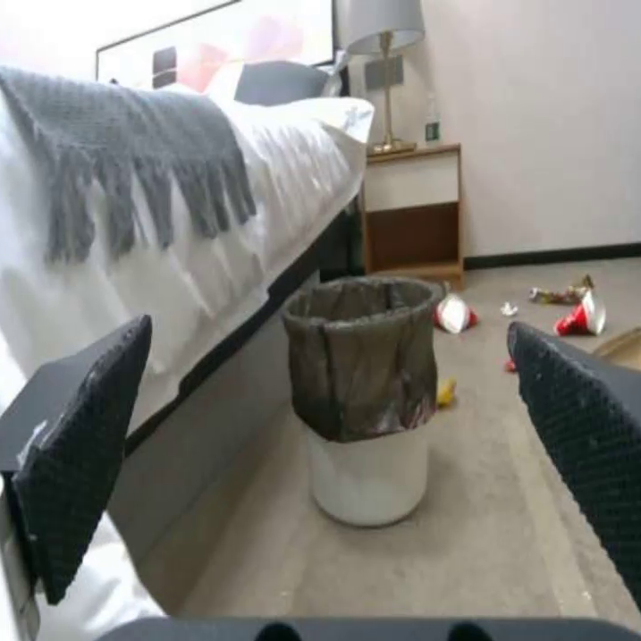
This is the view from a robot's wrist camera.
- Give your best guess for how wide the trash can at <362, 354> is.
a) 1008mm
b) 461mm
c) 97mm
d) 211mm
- d) 211mm
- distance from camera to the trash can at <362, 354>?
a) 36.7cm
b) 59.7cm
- b) 59.7cm
